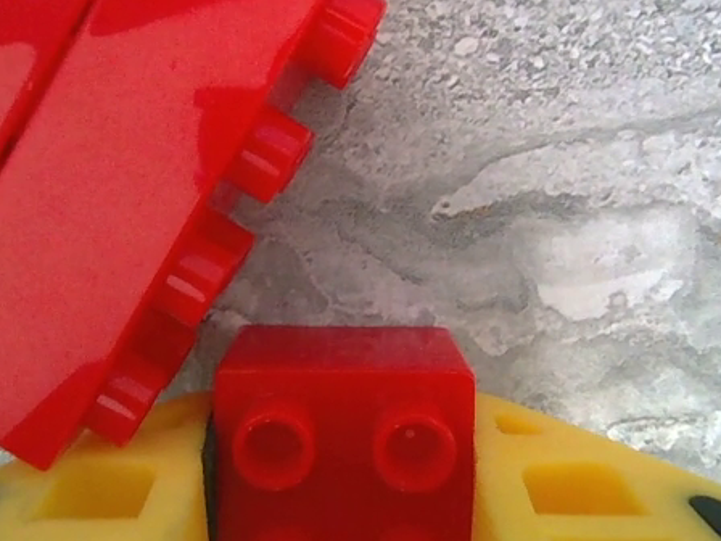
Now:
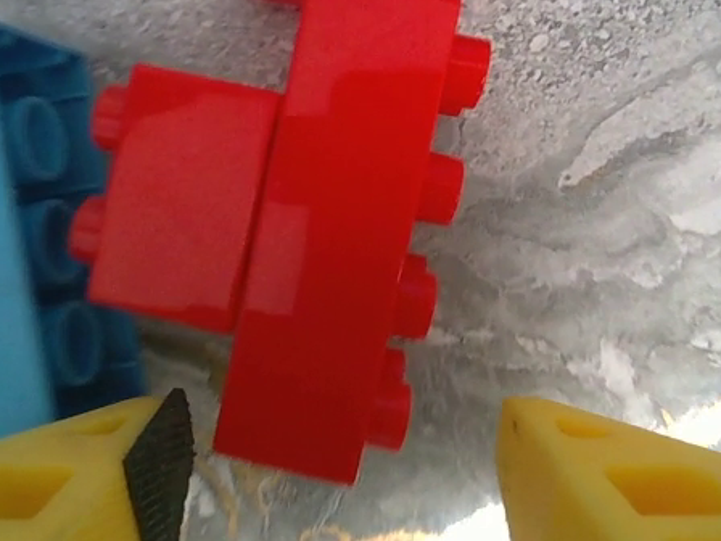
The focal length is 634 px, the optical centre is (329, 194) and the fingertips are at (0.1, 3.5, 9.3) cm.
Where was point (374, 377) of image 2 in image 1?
[109, 352]
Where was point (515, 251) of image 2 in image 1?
[360, 267]
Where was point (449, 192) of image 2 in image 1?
[283, 161]
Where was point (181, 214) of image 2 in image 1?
out of view
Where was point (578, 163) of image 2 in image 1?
[462, 194]
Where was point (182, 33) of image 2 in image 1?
out of view
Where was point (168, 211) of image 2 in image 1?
out of view
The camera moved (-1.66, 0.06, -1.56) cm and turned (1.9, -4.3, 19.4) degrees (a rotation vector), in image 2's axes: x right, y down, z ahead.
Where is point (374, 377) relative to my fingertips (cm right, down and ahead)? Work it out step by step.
In image 1: (109, 352)
Lens distortion: small
Without the rotation = (109, 352) rotated by (-1.9, 4.3, -19.4) degrees = (225, 427)
Disparity in x = 225 − 374 = -149 px
Pixels from centre = 225 − 329 = -104 px
Depth = (focal length × move right − pixels from centre × move ahead) ÷ disparity = (634 × (-1.66) − (-104) × (-1.56)) ÷ (-149) = (-1052.44 − 162.24) ÷ (-149) = -1214.68 ÷ (-149) = 8.2 cm
Right of the camera = (x − centre x) × depth ÷ focal length = (374 − 329) × 8.2 ÷ 634 = 0.6 cm
Down from the camera = (y − centre y) × depth ÷ focal length = (377 − 194) × 8.2 ÷ 634 = 2.4 cm
From the fingertips = (right, down, depth) − fingertips = (0.6, 2.4, 8.2) − (0.1, 3.5, 9.3) = (0.5, -1.1, -1.1) cm
Between the fingers? maybe
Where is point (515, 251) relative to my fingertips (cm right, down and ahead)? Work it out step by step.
In image 1: (360, 267)
Lens distortion: small
Without the rotation = (360, 267) rotated by (-1.9, 4.3, -19.4) degrees = (434, 266)
Disparity in x = 434 − 515 = -81 px
Pixels from centre = 434 − 329 = 105 px
Depth = (focal length × move right − pixels from centre × move ahead) ÷ disparity = (634 × (-1.66) − 105 × (-1.56)) ÷ (-81) = (-1052.44 − (-163.8)) ÷ (-81) = -888.64 ÷ (-81) = 11.0 cm
Right of the camera = (x − centre x) × depth ÷ focal length = (515 − 329) × 11.0 ÷ 634 = 3.2 cm
Down from the camera = (y − centre y) × depth ÷ focal length = (251 − 194) × 11.0 ÷ 634 = 1.0 cm
From the fingertips = (right, down, depth) − fingertips = (3.2, 1.0, 11.0) − (0.1, 3.5, 9.3) = (3.1, -2.5, 1.7) cm
Between the fingers? no
